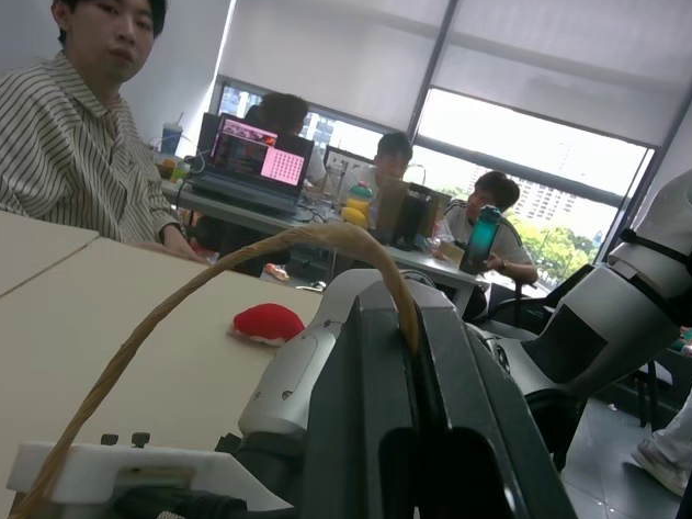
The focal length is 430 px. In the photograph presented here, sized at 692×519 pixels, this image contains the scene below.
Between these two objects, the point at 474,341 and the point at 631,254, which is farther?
the point at 631,254

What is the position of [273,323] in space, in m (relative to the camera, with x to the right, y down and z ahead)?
(-0.085, 0.075, 0.507)

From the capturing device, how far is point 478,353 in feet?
0.23

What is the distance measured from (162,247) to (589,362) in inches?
27.75

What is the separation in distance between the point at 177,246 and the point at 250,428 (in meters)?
0.78

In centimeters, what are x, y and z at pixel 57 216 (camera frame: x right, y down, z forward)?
(-58.4, -8.7, 86.9)

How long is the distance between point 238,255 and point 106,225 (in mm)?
915

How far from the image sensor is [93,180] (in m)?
0.88

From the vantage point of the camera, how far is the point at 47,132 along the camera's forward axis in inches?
32.25

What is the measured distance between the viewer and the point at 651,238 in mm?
285

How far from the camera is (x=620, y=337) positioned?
283 mm

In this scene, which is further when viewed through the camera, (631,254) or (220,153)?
(220,153)

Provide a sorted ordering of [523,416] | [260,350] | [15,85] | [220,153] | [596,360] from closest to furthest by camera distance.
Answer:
[523,416] → [596,360] → [260,350] → [15,85] → [220,153]

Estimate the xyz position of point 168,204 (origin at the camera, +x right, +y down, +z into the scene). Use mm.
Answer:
(-406, -125, 987)

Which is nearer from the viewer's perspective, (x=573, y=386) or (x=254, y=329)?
(x=573, y=386)

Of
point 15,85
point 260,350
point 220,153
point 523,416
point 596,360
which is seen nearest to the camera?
point 523,416

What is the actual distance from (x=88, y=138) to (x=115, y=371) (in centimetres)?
94.0

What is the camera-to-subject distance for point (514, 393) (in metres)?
0.07

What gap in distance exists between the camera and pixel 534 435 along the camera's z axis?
6.1cm

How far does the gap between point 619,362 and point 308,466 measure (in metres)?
0.30

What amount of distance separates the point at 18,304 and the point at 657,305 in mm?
551

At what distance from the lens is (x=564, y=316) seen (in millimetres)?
306

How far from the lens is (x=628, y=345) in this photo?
28.3 cm
